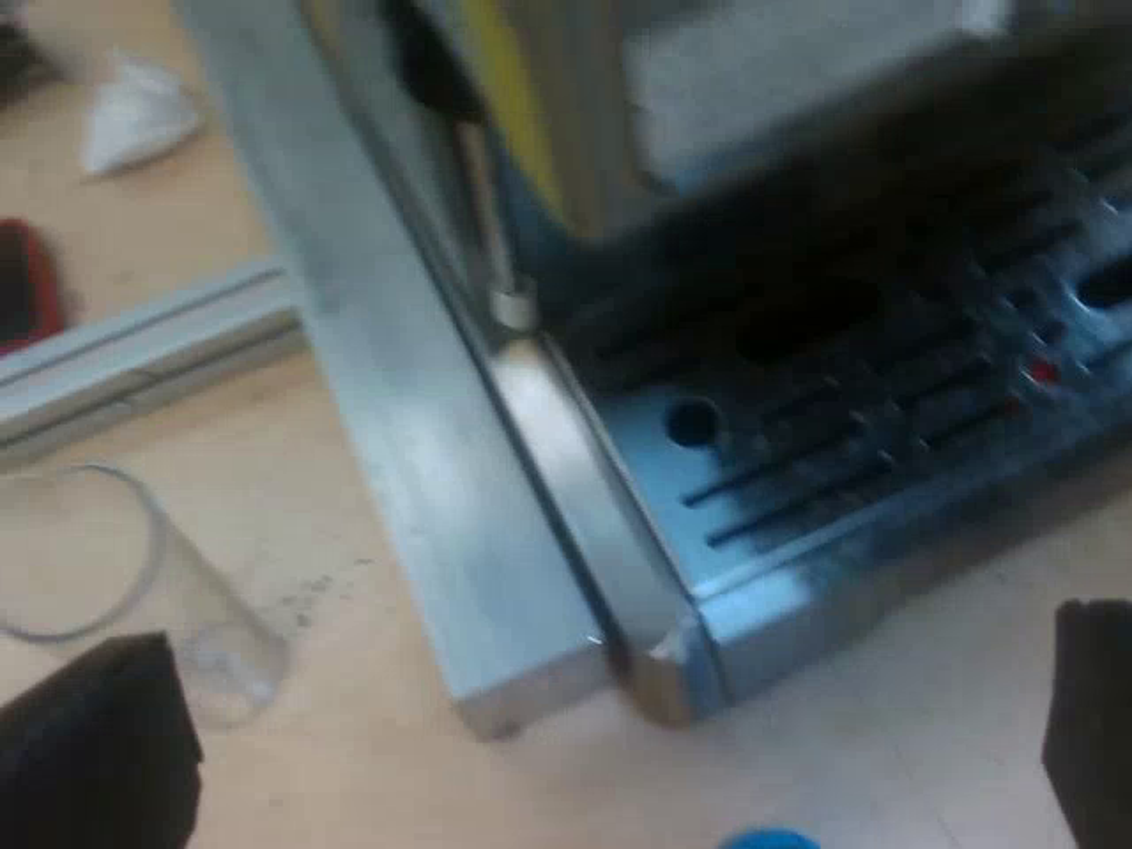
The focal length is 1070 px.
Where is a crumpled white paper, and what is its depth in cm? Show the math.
Position in the image: (138, 117)
Opposite edges: (127, 169), (162, 65)
Size in pixels = sqrt((162 - 127)^2 + (169 - 65)^2) = 110 px
True size: about 5.4 cm
Distance from the camera = focal length * true size / size in pixels = 1070 * 5.4 / 110 = 52.5 cm
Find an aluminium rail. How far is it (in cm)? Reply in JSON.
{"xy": [405, 478], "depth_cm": 36.4}
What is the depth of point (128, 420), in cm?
44.6
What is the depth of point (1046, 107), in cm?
40.4
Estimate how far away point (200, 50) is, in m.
0.472
